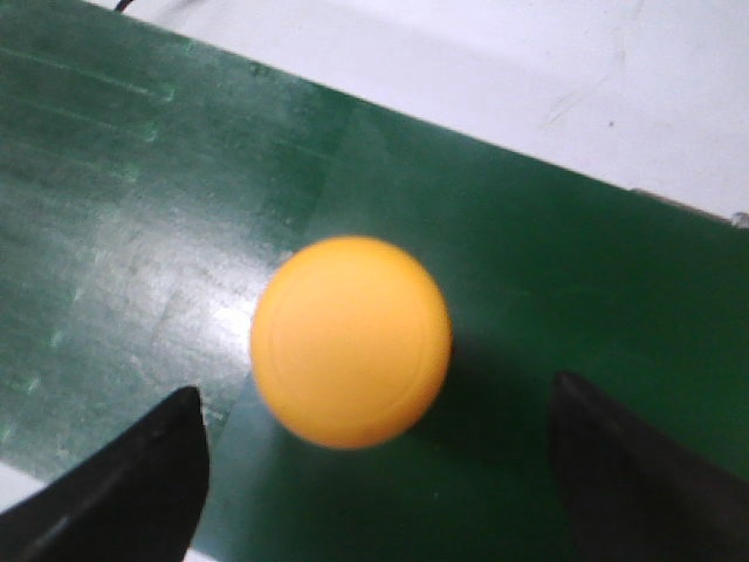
Input: Based on the wrist camera, what up or down move of the end effector aligns it with the yellow mushroom-head push button? Tell me briefly.
Output: 24 mm up in the tool frame.
Input: How far does the camera sit from the yellow mushroom-head push button? Tell me briefly.
Output: Roughly 101 mm.
Input: Estimate the left/right move needed to align the gripper with the yellow mushroom-head push button. Tell me briefly.
Output: That's 7 mm to the left.
